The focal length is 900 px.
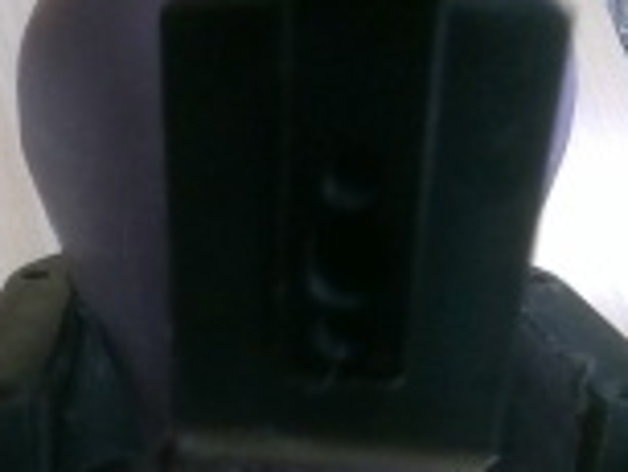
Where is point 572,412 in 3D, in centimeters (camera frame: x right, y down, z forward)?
(2.1, 1.4, 7.5)

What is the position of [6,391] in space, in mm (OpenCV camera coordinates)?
(-24, 12, 66)

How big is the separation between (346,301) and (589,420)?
3.1 cm

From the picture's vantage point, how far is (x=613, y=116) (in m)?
0.495

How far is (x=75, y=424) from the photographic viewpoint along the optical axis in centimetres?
7.7

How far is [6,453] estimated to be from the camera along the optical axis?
0.211ft

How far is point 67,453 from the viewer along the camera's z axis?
7.5cm

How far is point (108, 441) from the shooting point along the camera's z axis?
0.262 ft

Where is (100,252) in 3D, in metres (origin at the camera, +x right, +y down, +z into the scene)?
(-0.019, 0.001, 0.076)

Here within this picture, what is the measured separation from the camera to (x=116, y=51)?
0.069m

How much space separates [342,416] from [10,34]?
0.651 feet

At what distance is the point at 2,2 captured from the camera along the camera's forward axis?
22.5 cm

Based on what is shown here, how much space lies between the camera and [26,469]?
6.5 cm

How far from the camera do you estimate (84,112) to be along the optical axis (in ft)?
0.233
